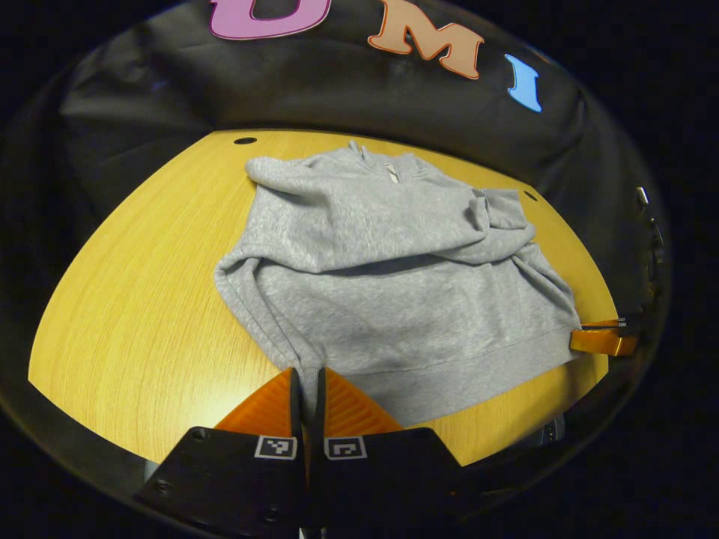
pixel (x=343, y=299) observed depth: 0.20 metres
pixel (x=454, y=358) observed depth: 0.18 metres
pixel (x=493, y=291) observed depth: 0.23 metres
pixel (x=362, y=270) observed depth: 0.22 metres
pixel (x=431, y=230) observed depth: 0.24 metres
pixel (x=126, y=163) observed depth: 0.31 metres
